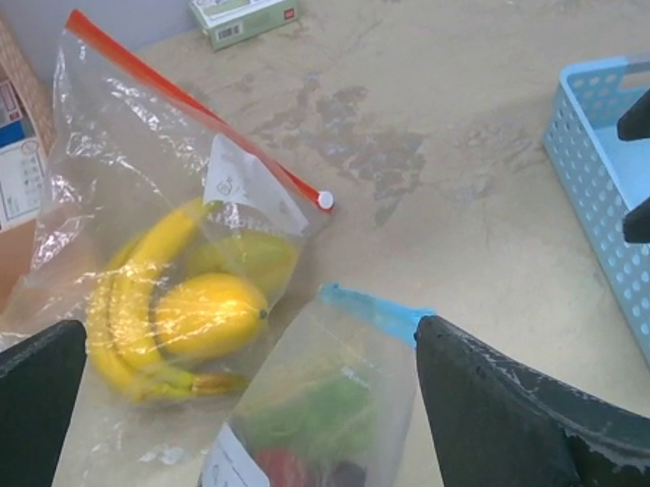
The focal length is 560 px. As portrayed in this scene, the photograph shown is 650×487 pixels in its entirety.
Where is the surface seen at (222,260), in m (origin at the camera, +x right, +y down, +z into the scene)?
(-0.073, 0.012, 0.396)

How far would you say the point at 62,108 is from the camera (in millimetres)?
343

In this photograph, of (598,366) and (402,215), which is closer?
(598,366)

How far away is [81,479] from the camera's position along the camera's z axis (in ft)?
1.351

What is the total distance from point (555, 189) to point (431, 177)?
0.114m

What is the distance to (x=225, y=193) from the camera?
391mm

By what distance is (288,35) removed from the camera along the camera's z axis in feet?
2.110

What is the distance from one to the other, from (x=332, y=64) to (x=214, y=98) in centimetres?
13.6

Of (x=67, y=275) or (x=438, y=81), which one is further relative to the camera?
(x=438, y=81)

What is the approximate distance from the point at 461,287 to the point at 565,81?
19.8 cm

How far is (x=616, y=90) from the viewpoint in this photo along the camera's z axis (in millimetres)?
530

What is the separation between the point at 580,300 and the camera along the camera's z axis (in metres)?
0.484

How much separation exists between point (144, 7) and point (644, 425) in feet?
2.144

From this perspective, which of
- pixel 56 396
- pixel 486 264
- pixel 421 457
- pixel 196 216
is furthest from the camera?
pixel 486 264

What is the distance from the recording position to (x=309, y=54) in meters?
0.628

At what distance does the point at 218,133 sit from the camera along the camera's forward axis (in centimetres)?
39.6

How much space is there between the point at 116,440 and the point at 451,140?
410 mm

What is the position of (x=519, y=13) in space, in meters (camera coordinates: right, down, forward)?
(0.223, -0.265, 0.656)

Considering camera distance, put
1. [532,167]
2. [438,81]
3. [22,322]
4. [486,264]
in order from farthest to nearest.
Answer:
[438,81] > [532,167] > [486,264] > [22,322]

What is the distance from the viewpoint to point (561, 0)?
0.666 m

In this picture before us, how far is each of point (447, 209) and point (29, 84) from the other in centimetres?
42.8

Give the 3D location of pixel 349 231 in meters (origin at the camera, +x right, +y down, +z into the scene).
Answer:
(0.021, -0.011, 0.516)

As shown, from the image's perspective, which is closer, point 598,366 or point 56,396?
point 56,396
